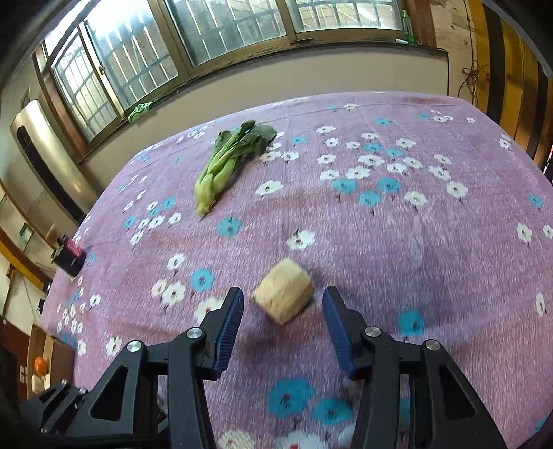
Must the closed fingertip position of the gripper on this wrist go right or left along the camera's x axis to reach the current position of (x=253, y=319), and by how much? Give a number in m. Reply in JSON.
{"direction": "left", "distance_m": 0.020}

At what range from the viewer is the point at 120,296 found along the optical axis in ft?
0.569

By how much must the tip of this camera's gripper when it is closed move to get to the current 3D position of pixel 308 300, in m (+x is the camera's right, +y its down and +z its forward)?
(0.016, 0.002, -0.001)

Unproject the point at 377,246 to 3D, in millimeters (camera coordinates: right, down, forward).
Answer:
(67, 6, 139)

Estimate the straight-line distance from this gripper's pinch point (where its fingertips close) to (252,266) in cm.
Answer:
3.8

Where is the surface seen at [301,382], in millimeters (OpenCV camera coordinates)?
(11, 79, 97)

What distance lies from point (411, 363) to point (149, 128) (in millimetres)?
1522

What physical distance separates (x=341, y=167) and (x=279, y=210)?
80 millimetres

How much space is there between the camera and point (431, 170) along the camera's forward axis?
16.8cm

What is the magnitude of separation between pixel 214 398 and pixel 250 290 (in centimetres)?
8.0

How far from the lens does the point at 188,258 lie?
0.179 m

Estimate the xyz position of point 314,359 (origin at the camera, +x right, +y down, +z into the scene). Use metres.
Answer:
(0.018, 0.068, 0.104)

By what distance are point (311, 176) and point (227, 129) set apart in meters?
0.246

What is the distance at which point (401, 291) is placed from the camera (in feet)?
0.377

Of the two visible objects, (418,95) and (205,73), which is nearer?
(418,95)

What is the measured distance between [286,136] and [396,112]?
186mm

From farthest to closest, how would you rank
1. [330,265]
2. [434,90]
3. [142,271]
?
[434,90] → [142,271] → [330,265]

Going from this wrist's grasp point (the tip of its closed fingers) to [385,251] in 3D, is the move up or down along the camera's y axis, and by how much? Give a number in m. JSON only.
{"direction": "up", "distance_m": 0.027}

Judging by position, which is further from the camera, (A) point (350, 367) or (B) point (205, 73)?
(B) point (205, 73)

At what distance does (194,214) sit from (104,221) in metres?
0.255

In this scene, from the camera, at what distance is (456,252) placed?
0.380 ft

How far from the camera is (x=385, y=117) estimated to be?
25.1 centimetres

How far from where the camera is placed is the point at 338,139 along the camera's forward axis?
9.33 inches

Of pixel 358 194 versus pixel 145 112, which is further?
pixel 145 112

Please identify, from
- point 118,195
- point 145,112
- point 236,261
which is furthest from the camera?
point 145,112

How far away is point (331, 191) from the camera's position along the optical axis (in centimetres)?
18.3

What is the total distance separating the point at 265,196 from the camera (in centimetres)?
20.2
